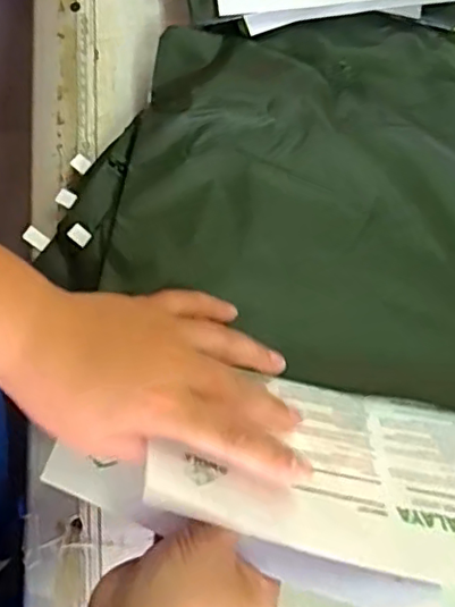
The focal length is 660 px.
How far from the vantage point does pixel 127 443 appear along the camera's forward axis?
34.2 centimetres

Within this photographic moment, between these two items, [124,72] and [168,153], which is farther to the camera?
[124,72]

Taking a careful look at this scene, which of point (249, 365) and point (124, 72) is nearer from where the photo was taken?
point (249, 365)

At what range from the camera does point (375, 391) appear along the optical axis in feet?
1.405

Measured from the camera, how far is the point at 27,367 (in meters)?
0.310

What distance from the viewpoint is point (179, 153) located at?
425 millimetres

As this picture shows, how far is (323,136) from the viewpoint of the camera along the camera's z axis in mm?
434

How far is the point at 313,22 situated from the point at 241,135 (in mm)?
106

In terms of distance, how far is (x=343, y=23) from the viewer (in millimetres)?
456

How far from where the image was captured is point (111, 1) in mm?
471

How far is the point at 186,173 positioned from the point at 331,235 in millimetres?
103

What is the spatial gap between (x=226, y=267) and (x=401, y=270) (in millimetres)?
115

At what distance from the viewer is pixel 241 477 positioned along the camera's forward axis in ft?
1.183

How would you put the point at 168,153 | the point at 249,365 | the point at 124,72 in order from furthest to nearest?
the point at 124,72 → the point at 168,153 → the point at 249,365

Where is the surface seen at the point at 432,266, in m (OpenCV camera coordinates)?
(0.133, -0.028, 0.452)

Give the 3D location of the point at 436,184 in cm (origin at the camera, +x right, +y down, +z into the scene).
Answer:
(14.0, -8.3, 45.4)

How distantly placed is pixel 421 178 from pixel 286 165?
9.2 centimetres

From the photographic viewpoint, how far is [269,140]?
43.1 centimetres

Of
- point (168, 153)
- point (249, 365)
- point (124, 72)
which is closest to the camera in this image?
point (249, 365)

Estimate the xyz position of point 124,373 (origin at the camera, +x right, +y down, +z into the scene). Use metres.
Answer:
(-0.049, 0.031, 0.321)

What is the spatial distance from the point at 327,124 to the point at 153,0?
0.569ft

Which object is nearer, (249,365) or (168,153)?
(249,365)

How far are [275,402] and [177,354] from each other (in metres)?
0.063
